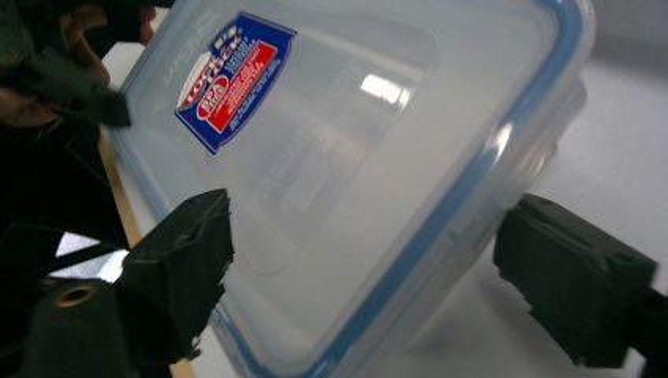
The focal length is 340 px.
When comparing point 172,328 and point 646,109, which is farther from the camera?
point 646,109

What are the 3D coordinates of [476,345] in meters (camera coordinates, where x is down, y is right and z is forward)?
(0.056, 0.051, 0.121)

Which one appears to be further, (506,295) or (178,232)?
(506,295)

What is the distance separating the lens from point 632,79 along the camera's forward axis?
126 millimetres

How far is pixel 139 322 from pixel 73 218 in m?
0.451

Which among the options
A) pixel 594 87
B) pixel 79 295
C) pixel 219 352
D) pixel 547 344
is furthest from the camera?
pixel 219 352

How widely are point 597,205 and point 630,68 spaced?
5.6 cm

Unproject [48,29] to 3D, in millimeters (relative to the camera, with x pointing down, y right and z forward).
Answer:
(-86, -154, 184)

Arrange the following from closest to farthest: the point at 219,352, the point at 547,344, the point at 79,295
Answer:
the point at 79,295, the point at 547,344, the point at 219,352

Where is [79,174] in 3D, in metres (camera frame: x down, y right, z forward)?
(-0.017, -0.300, 0.402)

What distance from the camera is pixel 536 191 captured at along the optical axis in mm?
129

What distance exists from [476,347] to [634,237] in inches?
2.47

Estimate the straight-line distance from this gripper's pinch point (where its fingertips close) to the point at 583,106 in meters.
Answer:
0.092

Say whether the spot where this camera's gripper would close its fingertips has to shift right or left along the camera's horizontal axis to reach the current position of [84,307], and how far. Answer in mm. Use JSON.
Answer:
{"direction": "left", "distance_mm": 50}

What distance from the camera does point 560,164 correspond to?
128 millimetres

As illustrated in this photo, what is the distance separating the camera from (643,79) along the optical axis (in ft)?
0.408

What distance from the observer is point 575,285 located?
72mm

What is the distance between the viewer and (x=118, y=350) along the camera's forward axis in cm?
4.8

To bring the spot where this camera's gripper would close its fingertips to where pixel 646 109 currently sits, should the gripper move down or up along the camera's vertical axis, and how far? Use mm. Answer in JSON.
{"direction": "up", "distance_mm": 35}

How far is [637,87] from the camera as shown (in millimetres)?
125

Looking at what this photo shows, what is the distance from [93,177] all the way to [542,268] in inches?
18.88

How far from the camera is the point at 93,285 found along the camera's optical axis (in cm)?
6.1

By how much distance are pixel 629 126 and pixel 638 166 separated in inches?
0.61

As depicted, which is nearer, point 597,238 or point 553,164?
point 597,238

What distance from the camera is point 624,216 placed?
0.371 feet

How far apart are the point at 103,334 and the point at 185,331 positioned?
0.68 inches

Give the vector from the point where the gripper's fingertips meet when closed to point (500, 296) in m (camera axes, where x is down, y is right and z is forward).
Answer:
(0.033, 0.051, 0.011)
